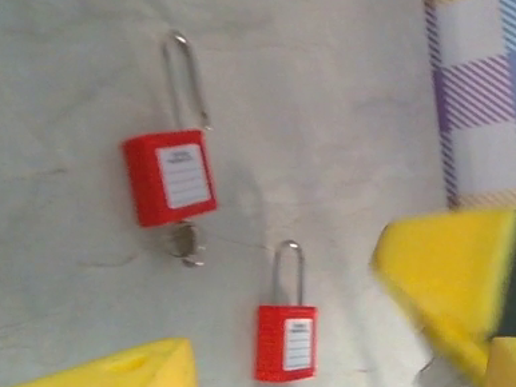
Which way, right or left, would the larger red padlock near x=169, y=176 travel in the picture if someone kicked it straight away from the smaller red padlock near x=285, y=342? left
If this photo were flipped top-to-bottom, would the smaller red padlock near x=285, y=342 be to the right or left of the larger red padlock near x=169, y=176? right
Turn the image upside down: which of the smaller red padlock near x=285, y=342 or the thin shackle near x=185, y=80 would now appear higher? the smaller red padlock
